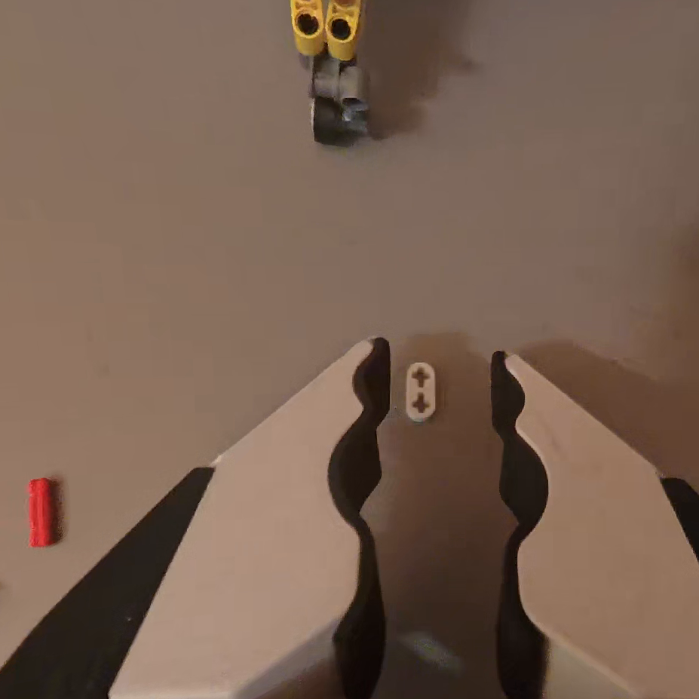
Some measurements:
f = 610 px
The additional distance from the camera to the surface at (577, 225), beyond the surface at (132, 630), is 110 millimeters.
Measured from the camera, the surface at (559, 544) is 76 millimeters away.
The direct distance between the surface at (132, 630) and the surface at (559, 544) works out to 53 millimeters.
